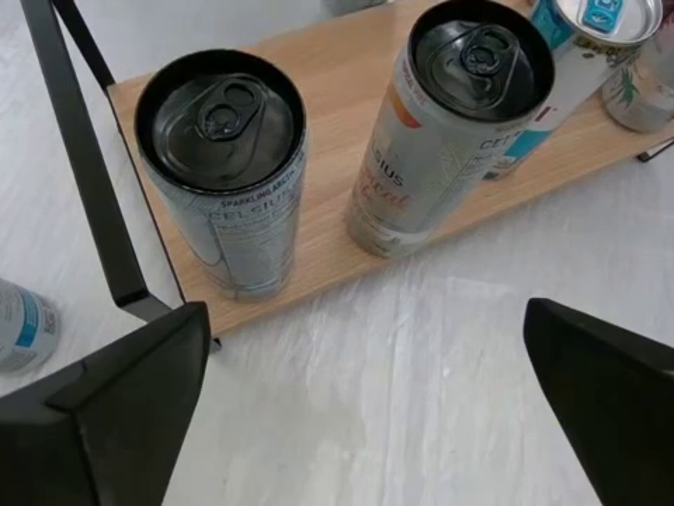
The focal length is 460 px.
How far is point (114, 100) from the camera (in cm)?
31.7
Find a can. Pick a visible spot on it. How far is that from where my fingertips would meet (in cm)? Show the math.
Where the fingertips would meet: pixel (369, 332), depth ≈ 10.9 cm
Can: pixel (221, 124), depth ≈ 14.6 cm
Forward = object depth − fingertip depth = 14.6 − 10.9 = 3.7 cm
Right of the fingertips ≈ -4.4 cm
Down from the fingertips ≈ -6.0 cm
Distance = √(forward² + right² + down²) = √(3.7² + (-4.4)² + (-6.0)²) = 8.3 cm
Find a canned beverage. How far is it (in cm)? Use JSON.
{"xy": [471, 83], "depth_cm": 16.1}
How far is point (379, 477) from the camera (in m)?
0.300
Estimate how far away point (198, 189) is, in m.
0.139
